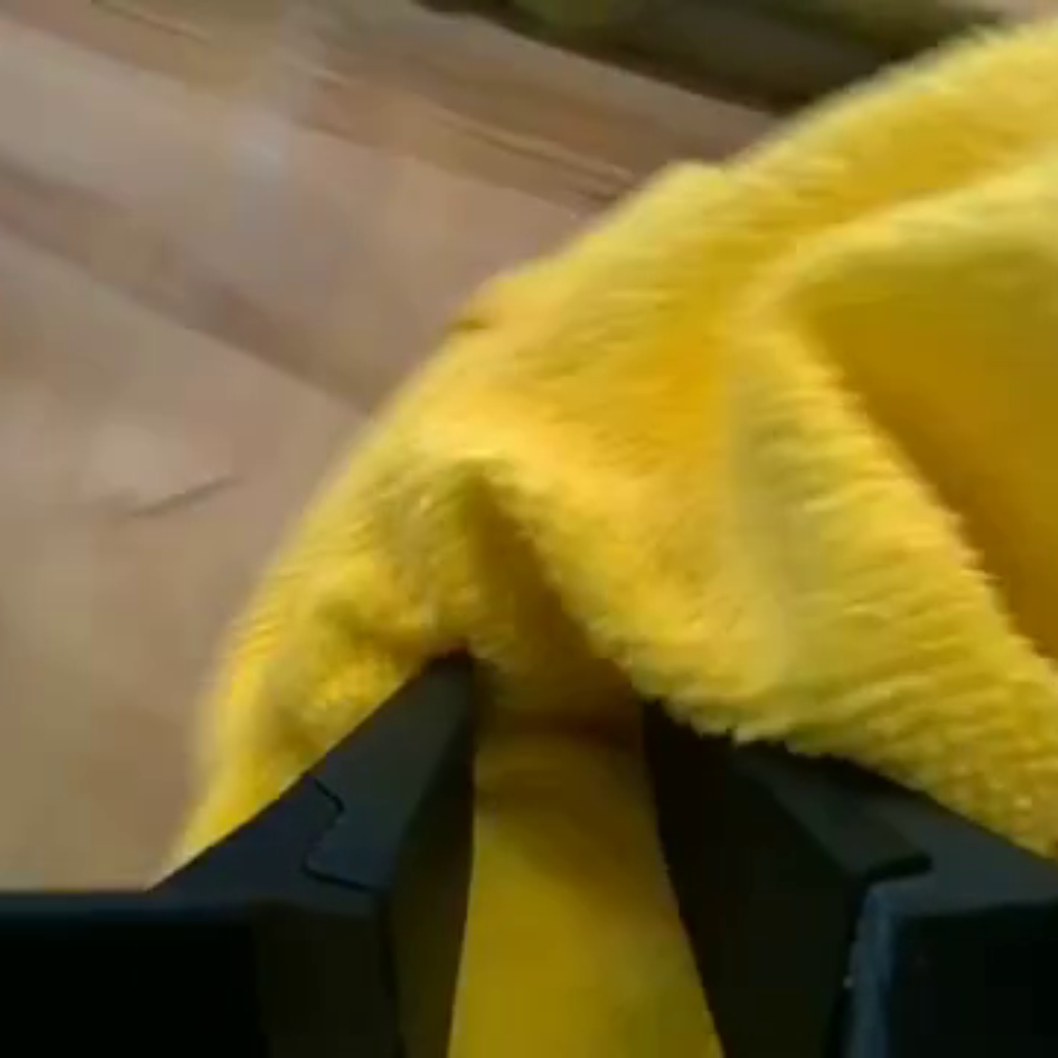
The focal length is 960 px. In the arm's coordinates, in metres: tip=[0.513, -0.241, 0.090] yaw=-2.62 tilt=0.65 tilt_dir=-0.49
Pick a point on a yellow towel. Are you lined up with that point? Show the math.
Yellow towel: at (553, 692)
Spot straight below the gripper: (576, 697)
Gap right in the image ≈ 0.001 m
Gap up in the image ≈ 0.000 m
Image right, in the arm's axes = (cos(yaw), sin(yaw)) = (cos(-2.62), sin(-2.62)) = (-0.867, -0.498)
Image up, in the arm's axes = (-sin(yaw), cos(yaw)) = (0.498, -0.867)
Move = gap right · image right + gap up · image up = 0.001 · (-0.867, -0.498) + 0.000 · (0.498, -0.867) = (-0.001, 0.000) m
Target = tip + move = (0.513, -0.241) + (-0.001, 0.000) = (0.512, -0.241) m
Length of the move = √((-0.001)² + 0.000²) = 0.001 m
Lined up (within 0.02 m)? 0.001 < 0.02, so yes
